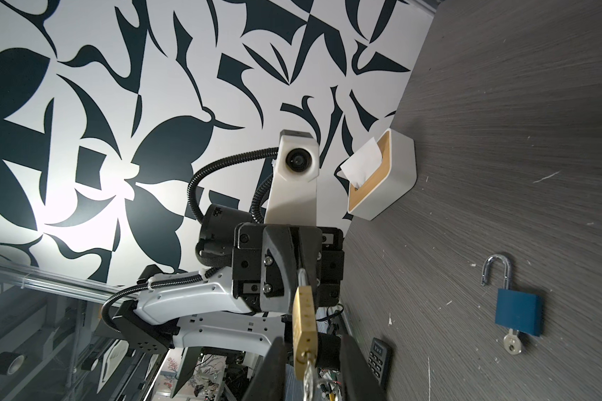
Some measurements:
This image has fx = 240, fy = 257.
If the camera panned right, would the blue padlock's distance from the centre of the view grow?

no

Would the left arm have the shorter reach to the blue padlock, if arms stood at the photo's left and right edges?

no

